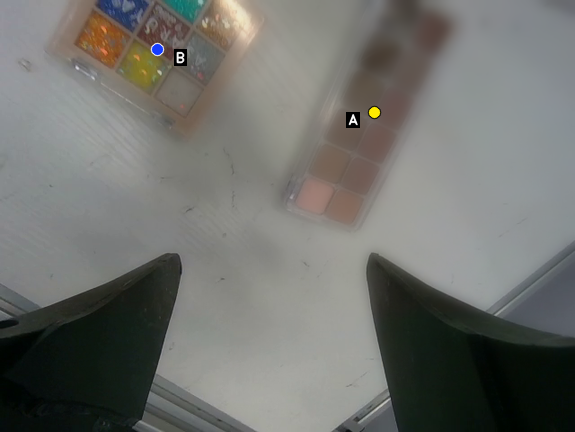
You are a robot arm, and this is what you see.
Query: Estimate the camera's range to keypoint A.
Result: 19.7 cm
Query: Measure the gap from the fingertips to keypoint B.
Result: 11.2 cm
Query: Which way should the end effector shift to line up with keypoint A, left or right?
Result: right
